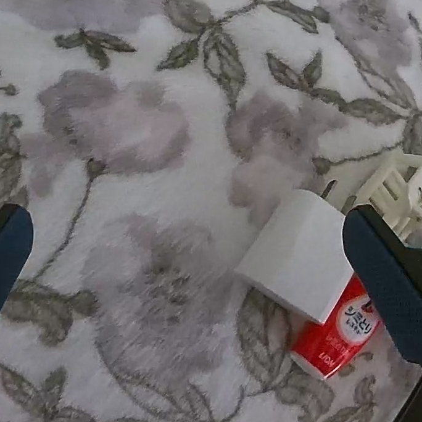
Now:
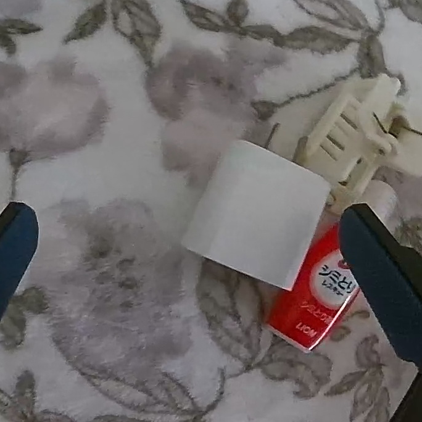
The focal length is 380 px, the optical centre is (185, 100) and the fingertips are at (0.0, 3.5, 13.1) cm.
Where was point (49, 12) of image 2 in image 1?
[146, 37]
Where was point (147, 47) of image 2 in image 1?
[233, 90]
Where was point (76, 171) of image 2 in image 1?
[150, 191]
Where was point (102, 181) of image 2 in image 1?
[172, 204]
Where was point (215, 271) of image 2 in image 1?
[257, 300]
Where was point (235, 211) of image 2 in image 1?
[288, 248]
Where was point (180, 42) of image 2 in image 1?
[261, 91]
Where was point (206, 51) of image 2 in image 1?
[283, 105]
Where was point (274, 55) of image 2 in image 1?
[337, 118]
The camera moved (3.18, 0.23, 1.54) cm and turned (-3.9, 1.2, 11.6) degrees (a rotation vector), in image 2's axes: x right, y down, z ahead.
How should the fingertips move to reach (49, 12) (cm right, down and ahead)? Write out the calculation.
Same point in image 1: (146, 37)
Lens distortion: too large to triangulate
Estimated depth: about 16.1 cm
Right of the camera: about -6.2 cm
Down from the camera: about -4.0 cm
From the fingertips = (right, down, depth) - fingertips = (-6.2, -4.0, 16.1) - (0.0, 3.5, 13.1) = (-6.2, -7.5, 3.0) cm
Between the fingers? no
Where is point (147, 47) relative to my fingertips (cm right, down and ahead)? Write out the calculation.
Same point in image 1: (233, 90)
Lens distortion: small
Corrected for the turn = (233, 90) rotated by (3.9, -1.2, -11.6) degrees = (220, 56)
Disparity in x = 220 - 147 = 73 px
Pixels from centre = 220 - 185 = 35 px
Depth = (focal length * move right - pixels from centre * move ahead) / disparity = (380 * 3.18 - 35 * 1.54) / 73 = (1208.4 - 53.9) / 73 = 1154.5 / 73 = 15.8 cm
Right of the camera = (x - centre x) * depth / focal length = (147 - 185) * 15.8 / 380 = -1.6 cm
Down from the camera = (y - centre y) * depth / focal length = (47 - 100) * 15.8 / 380 = -2.2 cm
From the fingertips = (right, down, depth) - fingertips = (-1.6, -2.2, 15.8) - (0.0, 3.5, 13.1) = (-1.6, -5.7, 2.7) cm
Between the fingers? no
